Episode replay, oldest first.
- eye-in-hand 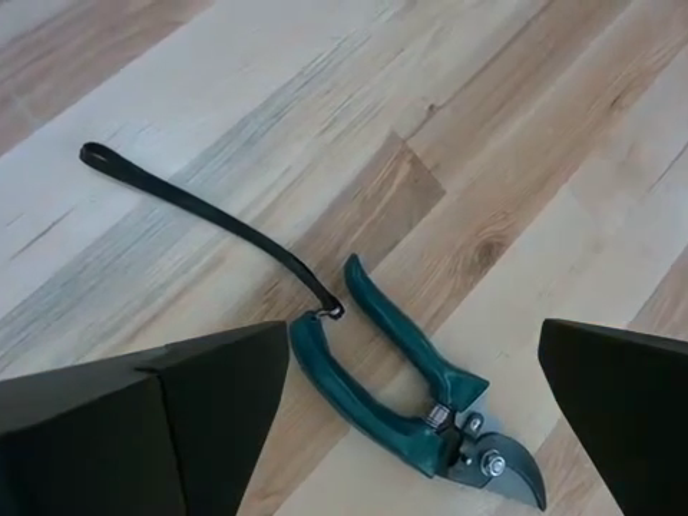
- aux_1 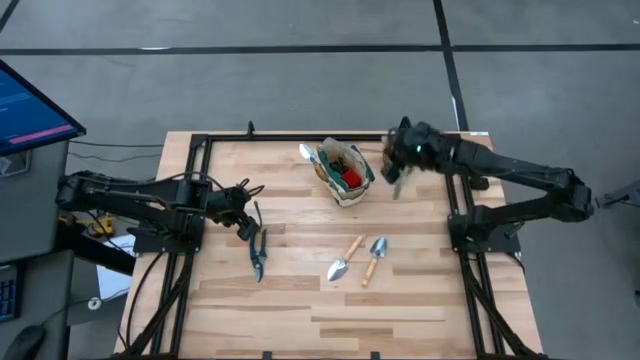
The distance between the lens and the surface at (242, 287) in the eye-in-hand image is 199 mm.
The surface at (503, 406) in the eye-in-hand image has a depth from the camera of 229 mm.
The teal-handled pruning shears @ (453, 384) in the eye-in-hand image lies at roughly 208 mm from the camera.
